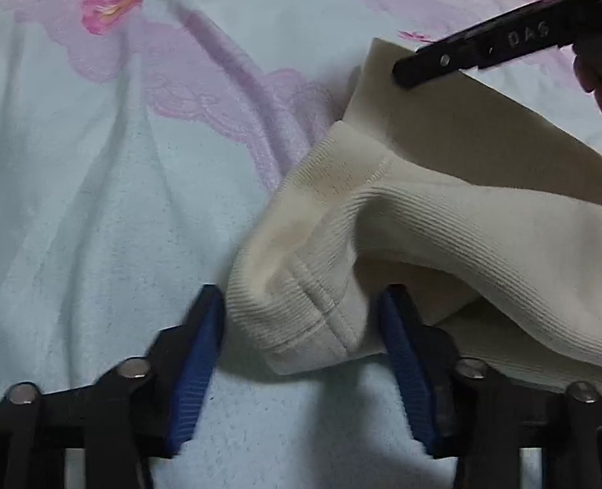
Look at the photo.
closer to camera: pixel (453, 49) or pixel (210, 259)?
pixel (210, 259)
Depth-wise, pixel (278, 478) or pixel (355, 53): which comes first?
pixel (278, 478)
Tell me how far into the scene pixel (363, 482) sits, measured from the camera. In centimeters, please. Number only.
10.1
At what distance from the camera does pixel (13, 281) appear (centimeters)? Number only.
11.3
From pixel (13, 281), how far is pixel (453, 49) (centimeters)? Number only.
22.6
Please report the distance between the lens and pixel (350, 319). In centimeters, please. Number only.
11.0
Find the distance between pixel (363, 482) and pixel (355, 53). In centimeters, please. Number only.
26.3
